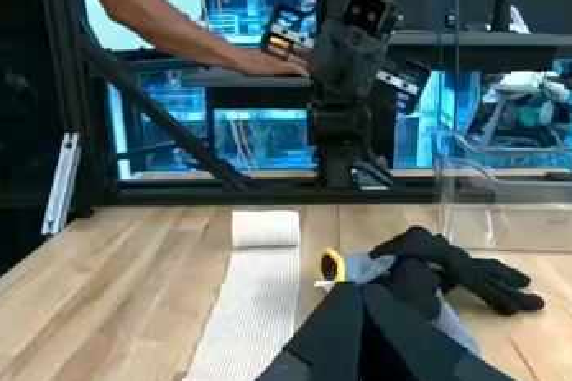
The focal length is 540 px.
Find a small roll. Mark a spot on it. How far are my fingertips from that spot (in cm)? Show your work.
Where the fingertips would meet: at (360, 304), depth ≈ 10.9 cm
Small roll: at (262, 229), depth ≈ 60.8 cm
Ahead = object depth - fingertip depth = 60.8 - 10.9 = 49.9 cm
Right of the fingertips ≈ -6.3 cm
Down from the fingertips ≈ -0.1 cm
Total distance = sqrt(ahead^2 + right^2 + down^2) = sqrt(49.9^2 + (-6.3)^2 + (-0.1)^2) = 50.3 cm
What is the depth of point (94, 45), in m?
0.714
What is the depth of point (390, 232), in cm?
66.3
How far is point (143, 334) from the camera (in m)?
0.451
